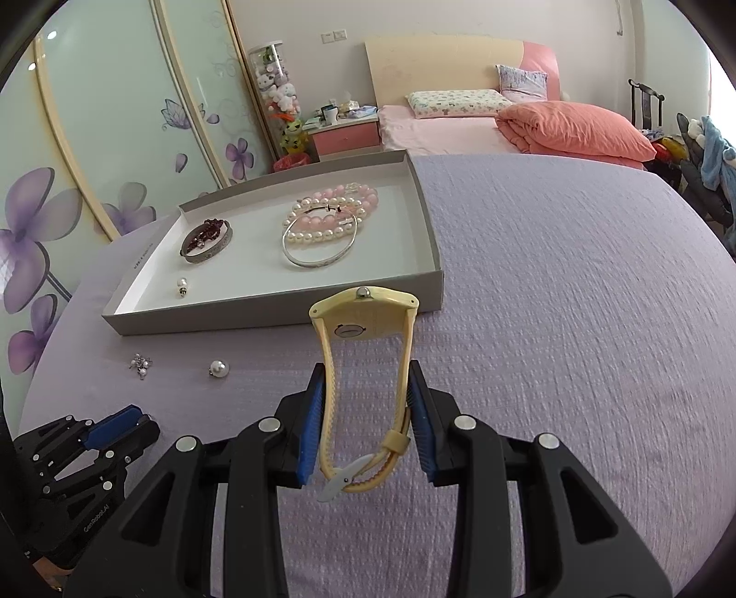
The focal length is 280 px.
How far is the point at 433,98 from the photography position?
1417mm

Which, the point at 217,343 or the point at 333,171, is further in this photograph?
the point at 333,171

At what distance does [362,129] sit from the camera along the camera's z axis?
63.41 inches

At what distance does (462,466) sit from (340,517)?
0.284ft

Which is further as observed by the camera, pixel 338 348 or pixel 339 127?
pixel 339 127

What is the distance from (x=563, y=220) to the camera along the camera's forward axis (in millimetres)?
218

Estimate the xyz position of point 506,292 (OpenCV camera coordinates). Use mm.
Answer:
(95, -4, 178)

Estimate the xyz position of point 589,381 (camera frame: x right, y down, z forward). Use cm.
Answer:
(13.0, 4.9, 12.3)

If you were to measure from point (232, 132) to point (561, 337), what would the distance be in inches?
75.23

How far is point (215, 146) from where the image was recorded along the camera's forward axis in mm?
1248

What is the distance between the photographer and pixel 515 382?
0.137 metres

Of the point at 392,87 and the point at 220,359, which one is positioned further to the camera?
the point at 392,87

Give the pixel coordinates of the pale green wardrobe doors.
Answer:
[92,152]

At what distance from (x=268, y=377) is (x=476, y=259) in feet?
0.555

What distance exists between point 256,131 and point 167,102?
3.081 ft

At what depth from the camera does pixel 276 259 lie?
24.4 cm

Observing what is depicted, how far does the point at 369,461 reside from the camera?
0.093 metres

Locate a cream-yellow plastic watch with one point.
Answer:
(364,318)

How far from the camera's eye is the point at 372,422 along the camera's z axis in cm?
13.9
